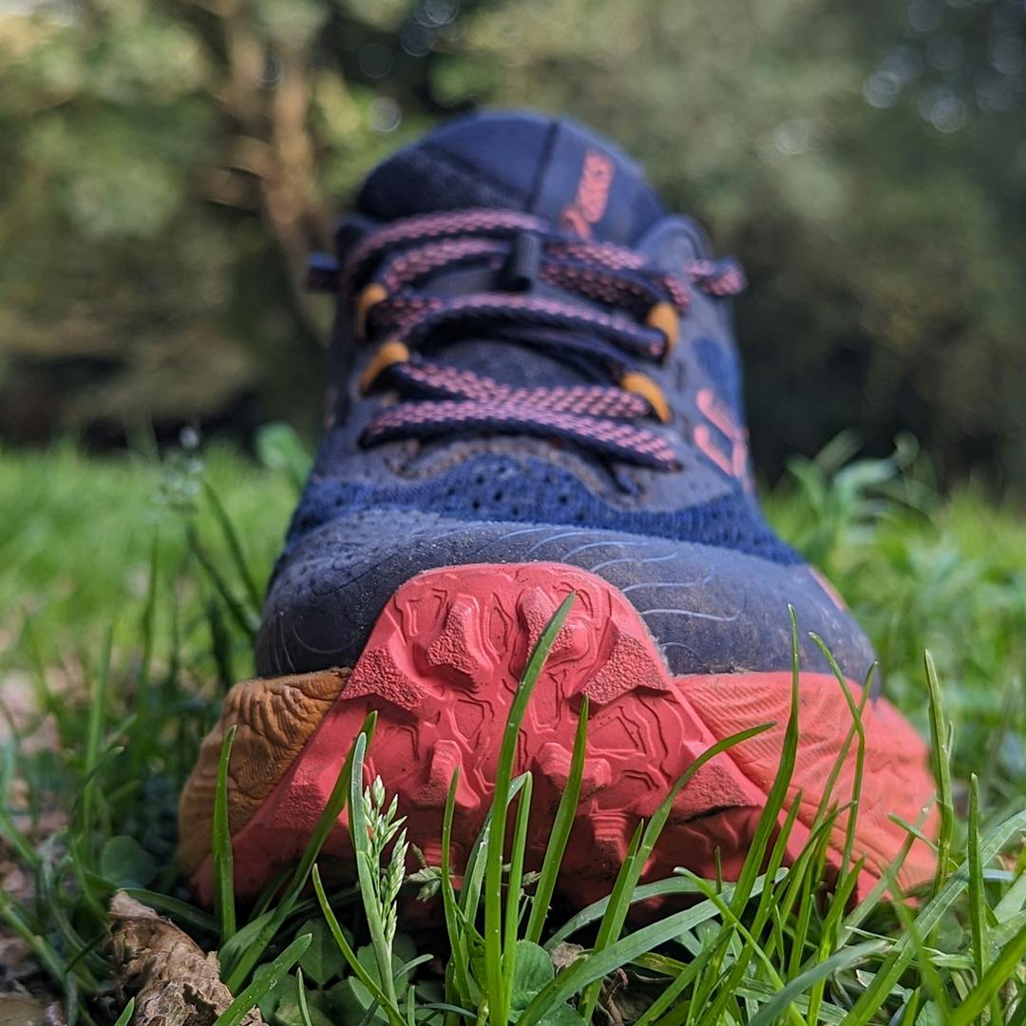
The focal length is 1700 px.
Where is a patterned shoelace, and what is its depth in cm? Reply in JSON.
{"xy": [522, 323], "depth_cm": 35.6}
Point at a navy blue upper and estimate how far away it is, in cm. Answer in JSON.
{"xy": [541, 479], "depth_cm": 30.4}
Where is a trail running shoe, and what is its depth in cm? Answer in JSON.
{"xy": [525, 507], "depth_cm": 29.5}
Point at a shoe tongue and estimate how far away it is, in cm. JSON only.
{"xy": [517, 177], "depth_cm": 39.9}
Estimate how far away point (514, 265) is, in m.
0.371
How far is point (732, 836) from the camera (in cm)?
24.9
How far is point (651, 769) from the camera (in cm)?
24.3
